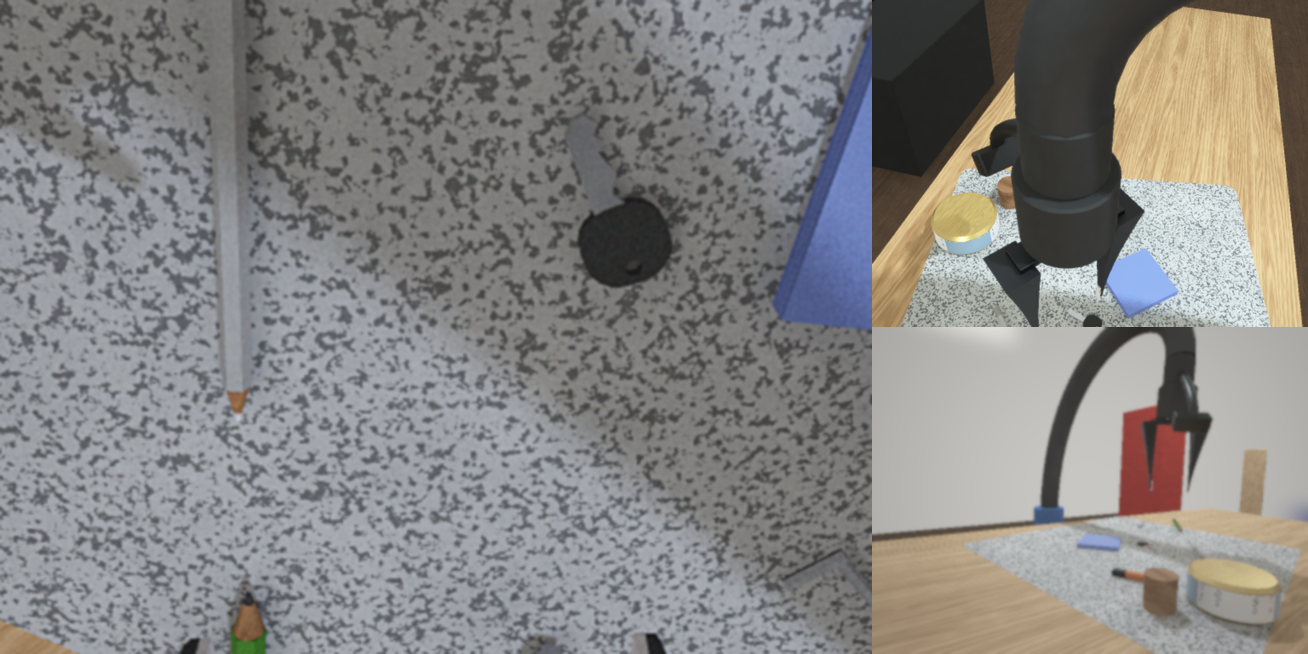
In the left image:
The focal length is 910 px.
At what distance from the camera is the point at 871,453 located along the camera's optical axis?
247 mm

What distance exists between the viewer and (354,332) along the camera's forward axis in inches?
8.97

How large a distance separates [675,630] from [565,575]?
0.148ft

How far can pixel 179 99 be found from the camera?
19.8 centimetres

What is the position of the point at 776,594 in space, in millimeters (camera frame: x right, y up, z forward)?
(107, -84, 277)

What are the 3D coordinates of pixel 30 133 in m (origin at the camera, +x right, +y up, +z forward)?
(-0.087, 0.042, 0.202)

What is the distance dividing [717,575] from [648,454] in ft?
0.180

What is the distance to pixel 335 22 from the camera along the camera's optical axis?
189 mm

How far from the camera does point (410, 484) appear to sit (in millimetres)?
254

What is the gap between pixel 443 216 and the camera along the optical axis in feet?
0.693

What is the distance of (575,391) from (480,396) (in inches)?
0.99

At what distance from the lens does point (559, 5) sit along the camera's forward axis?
18.7 centimetres

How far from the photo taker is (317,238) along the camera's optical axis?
0.703ft

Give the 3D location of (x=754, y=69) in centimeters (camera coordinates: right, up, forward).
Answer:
(6.8, 5.5, 19.2)

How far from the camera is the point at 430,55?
0.630ft
